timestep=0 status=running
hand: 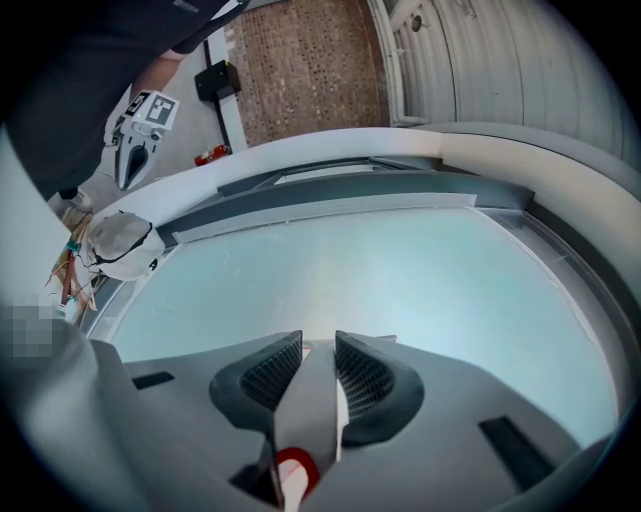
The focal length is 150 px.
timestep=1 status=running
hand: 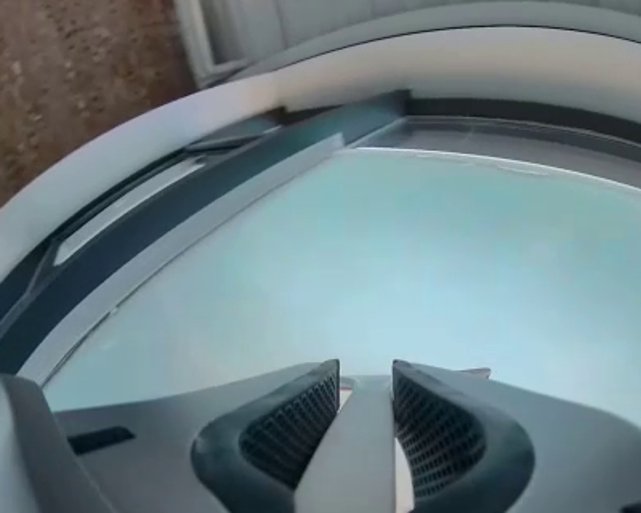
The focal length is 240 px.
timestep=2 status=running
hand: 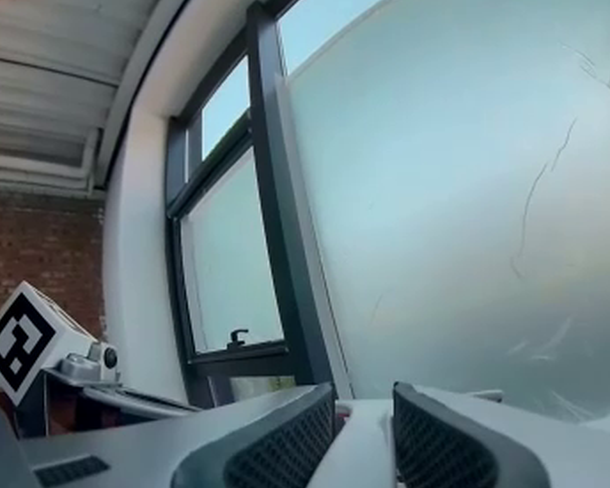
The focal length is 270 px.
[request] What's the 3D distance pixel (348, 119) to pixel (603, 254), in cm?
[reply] 70.1 centimetres.
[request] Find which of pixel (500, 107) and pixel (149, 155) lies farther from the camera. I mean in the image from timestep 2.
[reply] Pixel (149, 155).
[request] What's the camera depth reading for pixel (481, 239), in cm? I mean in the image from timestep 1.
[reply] 28.1 centimetres.
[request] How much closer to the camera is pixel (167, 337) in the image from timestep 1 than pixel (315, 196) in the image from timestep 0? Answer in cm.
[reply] 13.7 centimetres.
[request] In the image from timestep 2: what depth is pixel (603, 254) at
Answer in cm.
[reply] 28.8 centimetres.
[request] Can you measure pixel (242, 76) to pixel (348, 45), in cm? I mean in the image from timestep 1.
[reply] 125.2 centimetres.
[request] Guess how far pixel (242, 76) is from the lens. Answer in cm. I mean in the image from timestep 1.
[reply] 183.2 centimetres.
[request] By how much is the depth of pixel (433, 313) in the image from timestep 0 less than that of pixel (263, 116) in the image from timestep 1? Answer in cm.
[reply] 133.3 centimetres.
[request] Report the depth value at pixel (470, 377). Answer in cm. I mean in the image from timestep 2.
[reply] 45.1 centimetres.
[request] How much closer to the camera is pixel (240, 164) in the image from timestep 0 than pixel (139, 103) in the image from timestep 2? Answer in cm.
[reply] 32.8 centimetres.
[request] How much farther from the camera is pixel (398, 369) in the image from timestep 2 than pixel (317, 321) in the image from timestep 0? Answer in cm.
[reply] 36.6 centimetres.
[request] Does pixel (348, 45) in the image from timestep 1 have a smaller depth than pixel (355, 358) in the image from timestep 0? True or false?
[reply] False.
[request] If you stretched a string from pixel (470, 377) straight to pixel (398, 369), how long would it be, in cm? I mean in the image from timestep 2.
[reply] 17.5 centimetres.
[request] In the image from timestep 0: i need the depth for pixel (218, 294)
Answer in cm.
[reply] 28.1 centimetres.
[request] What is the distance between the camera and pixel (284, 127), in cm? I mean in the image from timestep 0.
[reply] 188.4 centimetres.
